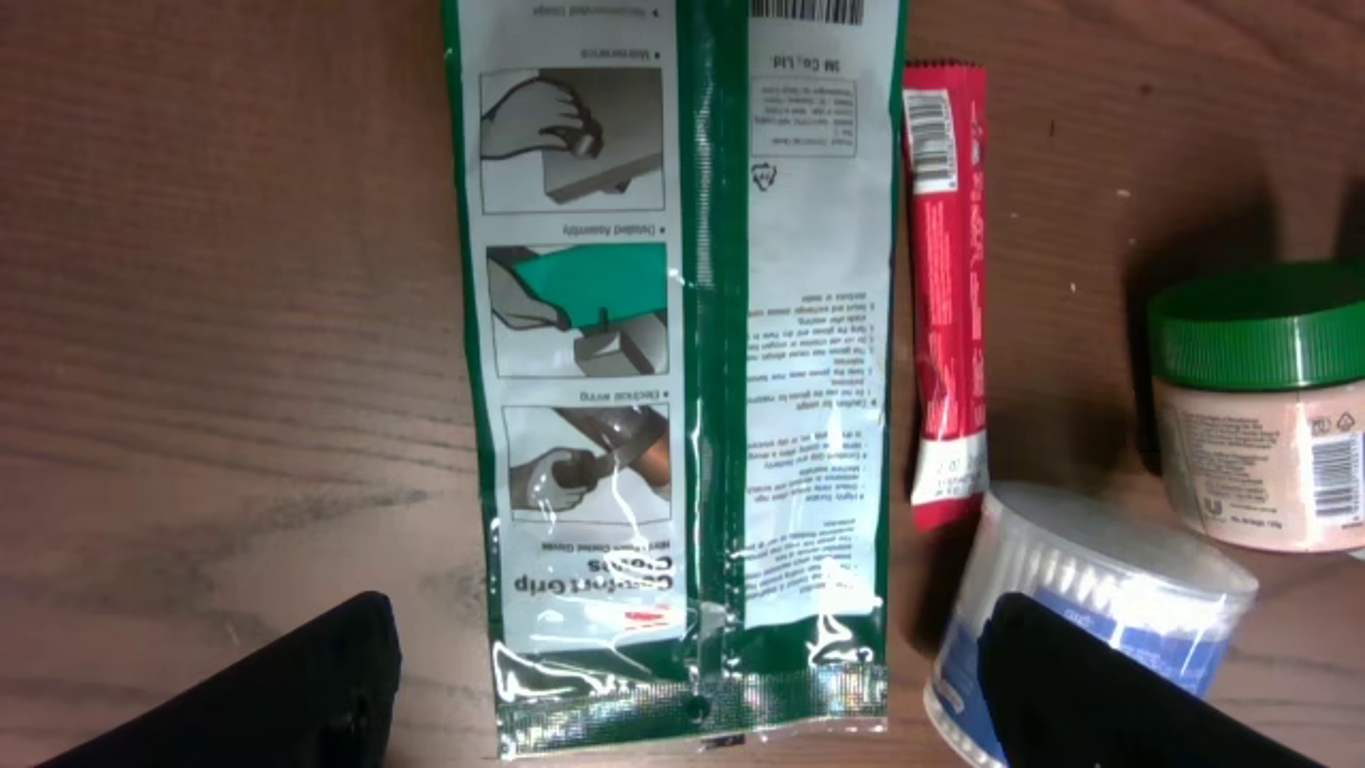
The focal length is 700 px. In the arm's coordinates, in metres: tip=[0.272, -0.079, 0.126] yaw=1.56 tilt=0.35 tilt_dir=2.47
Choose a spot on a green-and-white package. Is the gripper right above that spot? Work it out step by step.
Green-and-white package: at (679, 124)
Going straight down, the gripper lands at: (600, 425)
Gap right in the picture: about 0.022 m
Gap up in the picture: about 0.086 m
Picture right, in the arm's axes = (cos(yaw), sin(yaw)) = (cos(1.56), sin(1.56)) = (0.011, 1.000)
Picture up, in the arm's axes = (-sin(yaw), cos(yaw)) = (-1.000, 0.011)
Move = gap right * picture right + gap up * picture up = 0.022 * (0.011, 1.000) + 0.086 * (-1.000, 0.011) = (-0.086, 0.023) m
Goal = tip + move = (0.272, -0.079) + (-0.086, 0.023) = (0.186, -0.056) m
Distance to move = sqrt((-0.086)^2 + 0.023^2) = 0.089 m
Lined up (within 0.02 m)? 0.089 >= 0.02, so no
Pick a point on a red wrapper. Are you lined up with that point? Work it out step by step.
Red wrapper: at (945, 88)
Going straight down, the gripper lands at: (600, 425)
Gap right in the picture: about 0.112 m
Gap up in the picture: about 0.104 m
Picture right, in the arm's axes = (cos(yaw), sin(yaw)) = (cos(1.56), sin(1.56)) = (0.011, 1.000)
Picture up, in the arm's axes = (-sin(yaw), cos(yaw)) = (-1.000, 0.011)
Move = gap right * picture right + gap up * picture up = 0.112 * (0.011, 1.000) + 0.104 * (-1.000, 0.011) = (-0.103, 0.113) m
Goal = tip + move = (0.272, -0.079) + (-0.103, 0.113) = (0.169, 0.034) m
Distance to move = sqrt((-0.103)^2 + 0.113^2) = 0.153 m
Lined up (within 0.02 m)? 0.153 >= 0.02, so no
